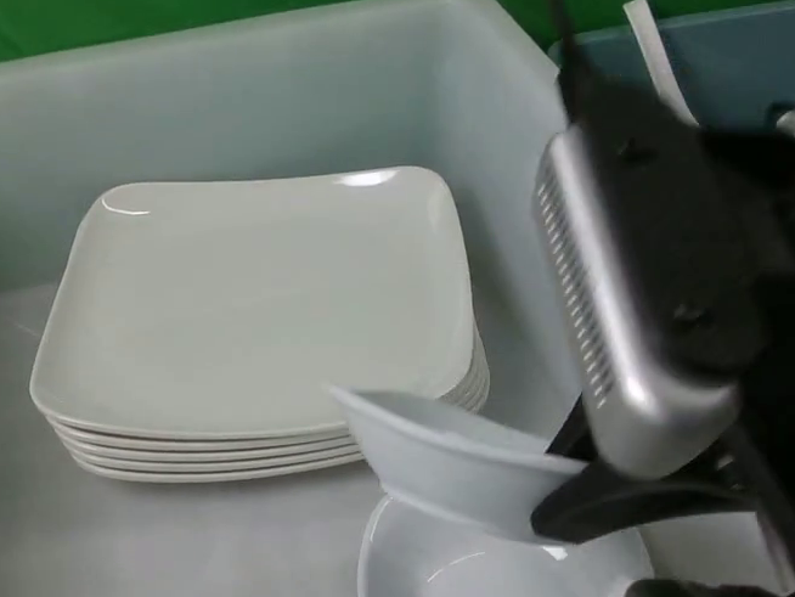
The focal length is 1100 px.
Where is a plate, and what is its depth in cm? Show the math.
Position in the image: (255, 291)
Edge pixels: (49, 320), (470, 295)
Apparent size = sqrt((470 - 49)^2 + (320 - 295)^2) = 422 px
Actual size: about 24.7 cm
Distance from the camera = focal length * actual size / apparent size = 1100 * 24.7 / 422 = 64.4 cm
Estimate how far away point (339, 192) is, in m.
0.709
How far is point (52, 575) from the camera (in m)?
0.564
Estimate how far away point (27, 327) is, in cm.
73.4
